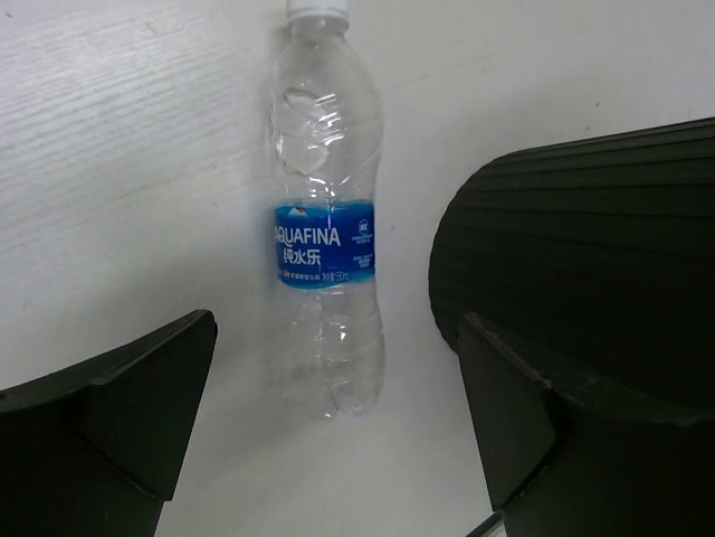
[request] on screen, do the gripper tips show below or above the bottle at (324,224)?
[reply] Below.
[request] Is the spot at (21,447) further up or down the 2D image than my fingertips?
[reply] Down.
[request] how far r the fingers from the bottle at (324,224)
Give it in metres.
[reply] 0.087 m.
